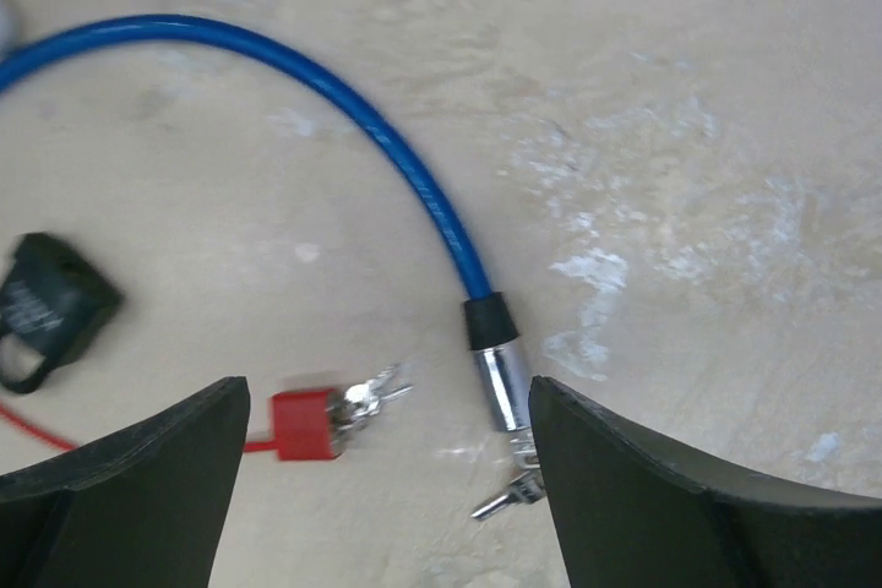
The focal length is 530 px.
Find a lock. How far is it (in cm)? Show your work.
Position in the image: (56, 300)
Endpoints: (0, 287), (82, 352)
Span in the image = sqrt((82 - 0)^2 + (352 - 287)^2) = 105 px
True span: about 5.2 cm
Depth = focal length * true span / span in the image = 530 * 5.2 / 105 = 26.2 cm
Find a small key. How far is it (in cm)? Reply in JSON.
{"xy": [526, 490], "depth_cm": 25.7}
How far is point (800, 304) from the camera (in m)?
0.229
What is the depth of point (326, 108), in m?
0.258
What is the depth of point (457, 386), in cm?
25.9
